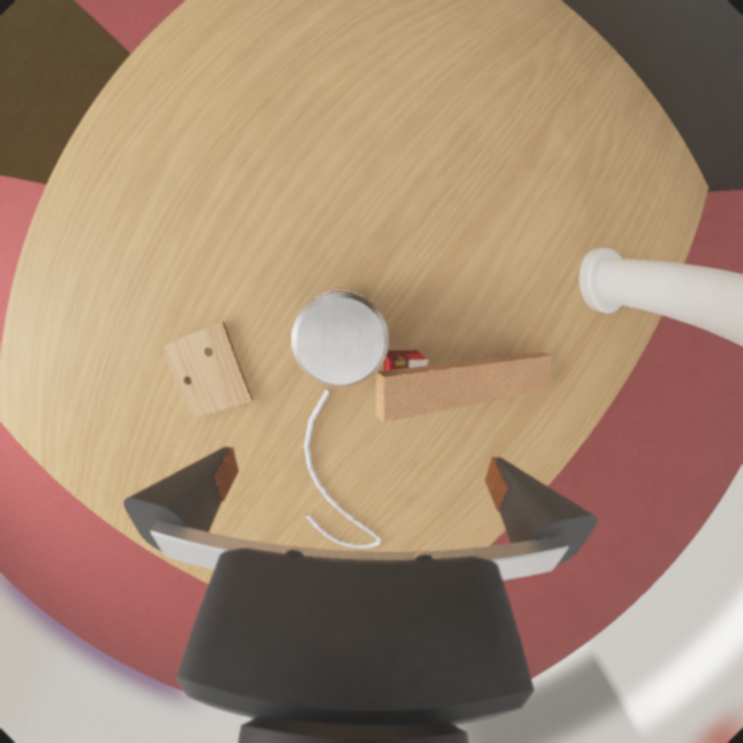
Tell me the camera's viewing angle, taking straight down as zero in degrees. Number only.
17

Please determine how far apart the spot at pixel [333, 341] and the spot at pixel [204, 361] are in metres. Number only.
0.186

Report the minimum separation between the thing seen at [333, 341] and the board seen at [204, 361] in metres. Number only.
0.086

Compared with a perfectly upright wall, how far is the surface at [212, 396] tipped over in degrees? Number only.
90

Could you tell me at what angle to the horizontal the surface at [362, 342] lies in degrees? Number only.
0

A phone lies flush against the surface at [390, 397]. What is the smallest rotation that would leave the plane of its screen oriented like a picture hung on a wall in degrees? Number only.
78

